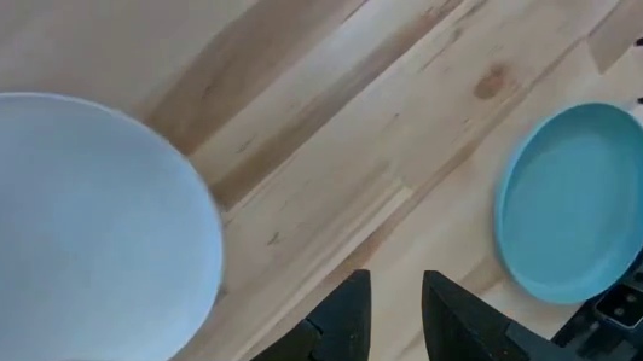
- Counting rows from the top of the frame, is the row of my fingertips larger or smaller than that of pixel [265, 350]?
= Smaller
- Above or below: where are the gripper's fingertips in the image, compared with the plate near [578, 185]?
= Below
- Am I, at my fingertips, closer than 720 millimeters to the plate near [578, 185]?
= Yes
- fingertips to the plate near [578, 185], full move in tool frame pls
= 192 millimeters to the right, then 39 millimeters down, then 264 millimeters forward
